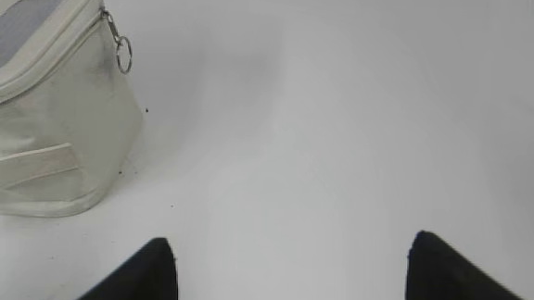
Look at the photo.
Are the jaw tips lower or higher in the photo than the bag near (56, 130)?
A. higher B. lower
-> B
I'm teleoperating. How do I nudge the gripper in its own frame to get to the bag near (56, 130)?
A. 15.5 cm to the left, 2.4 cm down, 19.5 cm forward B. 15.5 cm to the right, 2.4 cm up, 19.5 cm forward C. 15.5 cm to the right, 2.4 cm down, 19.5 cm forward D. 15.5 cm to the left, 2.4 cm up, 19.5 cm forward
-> A
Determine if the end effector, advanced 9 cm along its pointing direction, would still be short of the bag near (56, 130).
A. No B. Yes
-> B
